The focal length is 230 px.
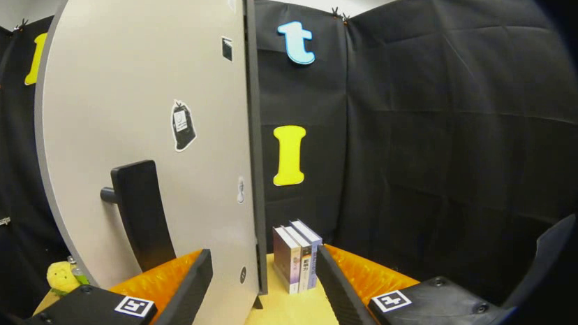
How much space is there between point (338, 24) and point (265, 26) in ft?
1.61

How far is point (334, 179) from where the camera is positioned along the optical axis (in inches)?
49.50

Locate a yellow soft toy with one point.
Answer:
(61, 276)

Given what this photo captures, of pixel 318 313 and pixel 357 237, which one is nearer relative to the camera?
pixel 318 313

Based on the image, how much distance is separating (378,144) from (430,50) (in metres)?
0.59

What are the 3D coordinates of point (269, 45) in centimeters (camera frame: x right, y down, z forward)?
(-8.3, -66.5, 99.3)

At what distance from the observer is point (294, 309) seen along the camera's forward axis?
1.777ft

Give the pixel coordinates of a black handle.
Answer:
(141, 214)

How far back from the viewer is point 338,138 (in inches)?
48.25

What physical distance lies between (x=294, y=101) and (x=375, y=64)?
0.49 m

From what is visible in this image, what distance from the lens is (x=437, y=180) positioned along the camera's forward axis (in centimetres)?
81.5

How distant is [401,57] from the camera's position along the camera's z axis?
0.88 m

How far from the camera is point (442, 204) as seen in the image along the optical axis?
79.1cm

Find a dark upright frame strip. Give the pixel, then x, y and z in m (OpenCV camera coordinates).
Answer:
[256, 159], at (-0.064, -0.008, 0.448)

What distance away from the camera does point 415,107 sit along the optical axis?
0.88 meters

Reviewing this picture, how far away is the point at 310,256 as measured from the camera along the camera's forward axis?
61.2cm

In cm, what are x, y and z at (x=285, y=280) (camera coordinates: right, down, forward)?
(0.2, 43.2, 64.3)

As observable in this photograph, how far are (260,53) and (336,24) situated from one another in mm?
576

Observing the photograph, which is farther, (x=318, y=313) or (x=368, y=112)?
(x=368, y=112)
